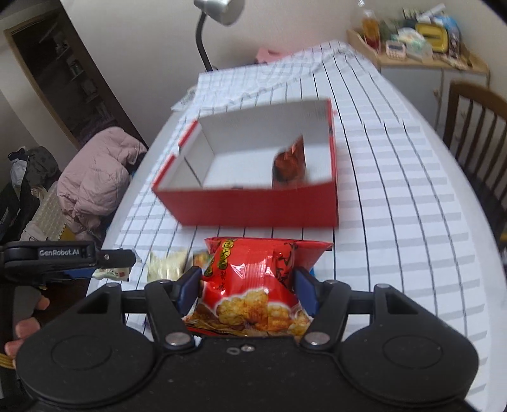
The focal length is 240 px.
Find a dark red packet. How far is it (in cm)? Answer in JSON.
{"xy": [290, 165], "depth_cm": 36.3}
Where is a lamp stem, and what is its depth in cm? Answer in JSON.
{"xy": [199, 41], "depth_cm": 72.8}
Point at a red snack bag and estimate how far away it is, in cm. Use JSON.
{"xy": [253, 282], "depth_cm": 12.0}
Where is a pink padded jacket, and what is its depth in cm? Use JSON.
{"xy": [98, 177], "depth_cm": 90.9}
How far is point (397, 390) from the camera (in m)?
0.033
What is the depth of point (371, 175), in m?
0.371
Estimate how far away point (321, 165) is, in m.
0.420
